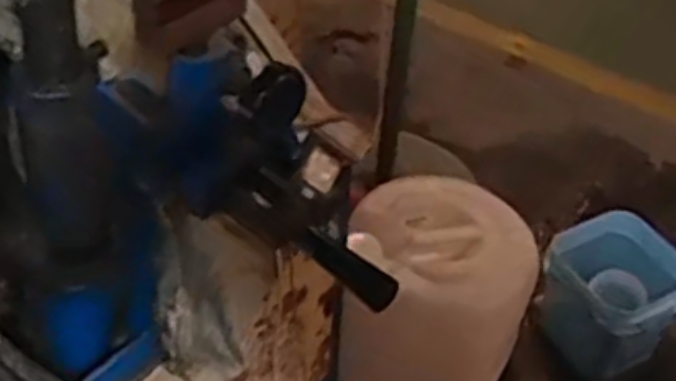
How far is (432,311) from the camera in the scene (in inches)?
54.72

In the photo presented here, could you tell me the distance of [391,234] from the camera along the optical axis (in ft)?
4.74

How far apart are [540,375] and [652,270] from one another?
0.887 feet

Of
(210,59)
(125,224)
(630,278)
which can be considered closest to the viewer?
(210,59)

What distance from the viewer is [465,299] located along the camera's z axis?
137.1 cm

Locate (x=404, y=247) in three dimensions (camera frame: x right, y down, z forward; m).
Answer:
(0.105, 0.089, 1.448)

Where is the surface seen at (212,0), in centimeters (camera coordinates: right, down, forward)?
(-8.0, -12.1, 58.6)

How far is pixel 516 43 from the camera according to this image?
102.89 inches

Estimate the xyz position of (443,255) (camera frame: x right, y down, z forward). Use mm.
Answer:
(166, 102, 1444)

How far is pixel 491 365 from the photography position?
4.690 ft

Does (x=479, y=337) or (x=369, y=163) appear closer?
(x=479, y=337)

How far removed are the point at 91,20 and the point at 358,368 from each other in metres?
0.83

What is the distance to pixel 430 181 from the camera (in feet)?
5.11

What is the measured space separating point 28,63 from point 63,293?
297 mm

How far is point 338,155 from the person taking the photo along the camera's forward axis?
3.390 ft

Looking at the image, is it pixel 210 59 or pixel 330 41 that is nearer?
pixel 210 59

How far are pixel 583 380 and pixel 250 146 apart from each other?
1.19 metres

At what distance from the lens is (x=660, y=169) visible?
2.12 metres

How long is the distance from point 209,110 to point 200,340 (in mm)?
350

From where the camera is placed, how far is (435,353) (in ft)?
4.72

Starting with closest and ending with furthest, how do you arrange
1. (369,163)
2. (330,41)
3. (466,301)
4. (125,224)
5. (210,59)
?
(210,59) < (125,224) < (466,301) < (369,163) < (330,41)

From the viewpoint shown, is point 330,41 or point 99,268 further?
point 330,41

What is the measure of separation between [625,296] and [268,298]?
780 millimetres
